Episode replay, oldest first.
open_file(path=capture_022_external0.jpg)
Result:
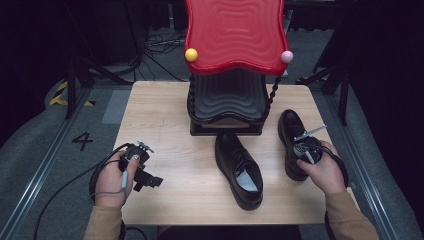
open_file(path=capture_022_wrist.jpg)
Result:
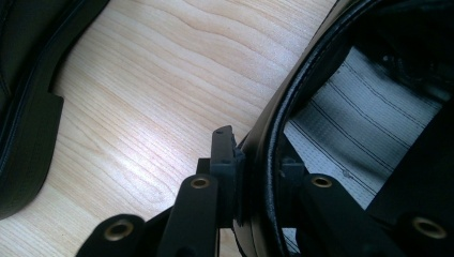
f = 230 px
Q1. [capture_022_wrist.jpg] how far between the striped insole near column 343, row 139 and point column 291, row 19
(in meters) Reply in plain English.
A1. Straight-line distance, the striped insole near column 343, row 139 to point column 291, row 19: 0.087 meters.

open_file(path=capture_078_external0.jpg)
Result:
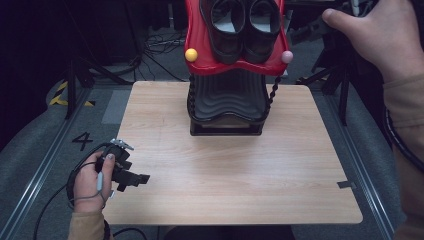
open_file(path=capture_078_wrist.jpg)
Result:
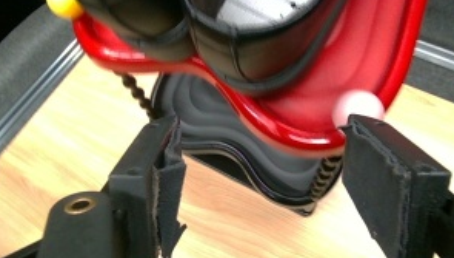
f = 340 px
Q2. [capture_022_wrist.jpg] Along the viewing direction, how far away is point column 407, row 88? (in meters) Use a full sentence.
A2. In camera coordinates, point column 407, row 88 has a depth of 0.140 meters.

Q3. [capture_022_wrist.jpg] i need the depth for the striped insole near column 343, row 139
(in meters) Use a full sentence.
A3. Along the camera's viewing axis, the striped insole near column 343, row 139 is 0.141 meters out.

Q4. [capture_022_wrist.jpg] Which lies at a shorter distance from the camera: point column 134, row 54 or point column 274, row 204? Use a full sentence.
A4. In the depth comparison of point column 134, row 54 and point column 274, row 204, the closer one is point column 274, row 204.

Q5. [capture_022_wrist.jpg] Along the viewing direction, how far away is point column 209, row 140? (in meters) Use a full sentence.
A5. Point column 209, row 140 is at a depth of 0.156 meters.

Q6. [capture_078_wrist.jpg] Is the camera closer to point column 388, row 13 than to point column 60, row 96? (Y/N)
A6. Y

